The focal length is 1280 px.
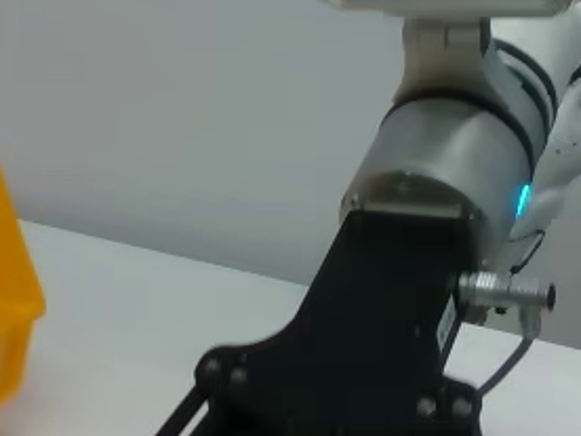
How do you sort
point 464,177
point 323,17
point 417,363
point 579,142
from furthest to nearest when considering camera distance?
point 579,142 > point 323,17 > point 464,177 > point 417,363

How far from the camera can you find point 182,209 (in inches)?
35.36

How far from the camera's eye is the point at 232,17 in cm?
86.5

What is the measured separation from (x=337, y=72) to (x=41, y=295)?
0.397m

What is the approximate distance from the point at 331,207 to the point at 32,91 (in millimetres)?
225

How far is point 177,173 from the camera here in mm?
892

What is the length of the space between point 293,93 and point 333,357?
47.9cm

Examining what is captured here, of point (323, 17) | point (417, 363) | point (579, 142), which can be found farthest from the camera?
point (579, 142)

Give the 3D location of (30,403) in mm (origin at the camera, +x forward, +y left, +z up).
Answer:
(581, 118, -85)

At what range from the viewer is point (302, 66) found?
86.8cm

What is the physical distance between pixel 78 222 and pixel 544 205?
4.131 ft

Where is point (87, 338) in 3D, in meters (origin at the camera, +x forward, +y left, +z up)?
(0.678, 0.108, -0.064)

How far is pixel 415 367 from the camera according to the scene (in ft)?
1.316

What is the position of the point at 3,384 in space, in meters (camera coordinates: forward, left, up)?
(0.506, 0.114, -0.066)

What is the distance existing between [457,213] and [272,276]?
0.454 meters

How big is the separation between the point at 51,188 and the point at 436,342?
0.542 meters

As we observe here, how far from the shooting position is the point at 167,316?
0.734 meters

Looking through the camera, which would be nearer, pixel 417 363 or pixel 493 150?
pixel 417 363

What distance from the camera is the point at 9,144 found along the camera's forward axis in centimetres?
89.9

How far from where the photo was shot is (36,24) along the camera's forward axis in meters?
0.878

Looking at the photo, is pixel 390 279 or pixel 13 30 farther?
pixel 13 30

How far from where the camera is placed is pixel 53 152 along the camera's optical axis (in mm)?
898

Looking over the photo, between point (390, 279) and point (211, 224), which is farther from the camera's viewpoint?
point (211, 224)
